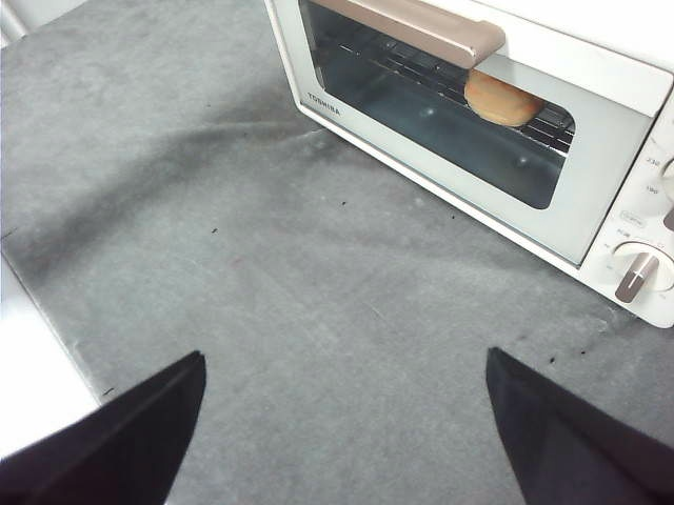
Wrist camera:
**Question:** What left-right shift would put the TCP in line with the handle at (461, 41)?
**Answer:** 57 millimetres right

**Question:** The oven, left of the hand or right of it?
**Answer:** right

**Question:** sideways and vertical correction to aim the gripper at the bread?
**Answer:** 96 millimetres right, 51 millimetres up

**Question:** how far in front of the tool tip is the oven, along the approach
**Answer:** 154 millimetres

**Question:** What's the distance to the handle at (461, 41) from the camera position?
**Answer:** 235 millimetres

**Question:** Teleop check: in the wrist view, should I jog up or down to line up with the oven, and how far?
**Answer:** 29 millimetres up

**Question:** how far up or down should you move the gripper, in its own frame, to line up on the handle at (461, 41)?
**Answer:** 83 millimetres up

